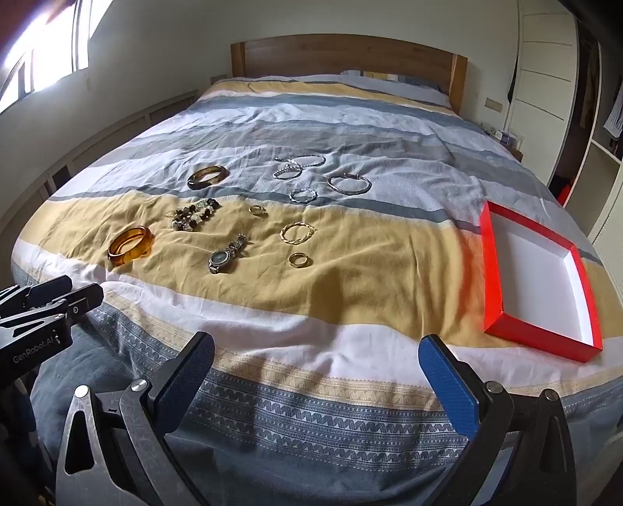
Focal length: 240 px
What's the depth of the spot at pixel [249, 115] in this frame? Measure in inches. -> 29.3 inches
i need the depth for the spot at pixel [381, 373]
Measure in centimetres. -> 16.8 centimetres
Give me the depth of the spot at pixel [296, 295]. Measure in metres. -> 0.209 metres
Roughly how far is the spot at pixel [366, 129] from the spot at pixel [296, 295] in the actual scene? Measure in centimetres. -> 56.6 centimetres
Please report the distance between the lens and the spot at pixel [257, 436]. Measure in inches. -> 5.6 inches
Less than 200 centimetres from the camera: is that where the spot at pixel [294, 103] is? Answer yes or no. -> yes
